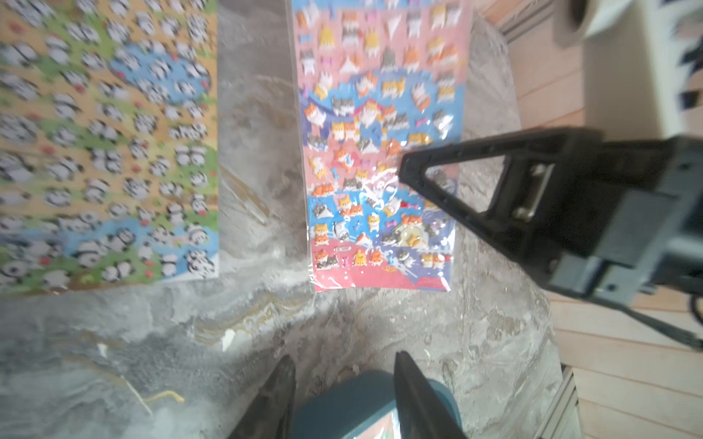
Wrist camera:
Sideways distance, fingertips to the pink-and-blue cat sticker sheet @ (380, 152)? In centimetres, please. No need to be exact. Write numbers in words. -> right by two centimetres
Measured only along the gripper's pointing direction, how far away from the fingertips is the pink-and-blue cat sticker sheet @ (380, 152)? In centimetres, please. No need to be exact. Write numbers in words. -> eight centimetres
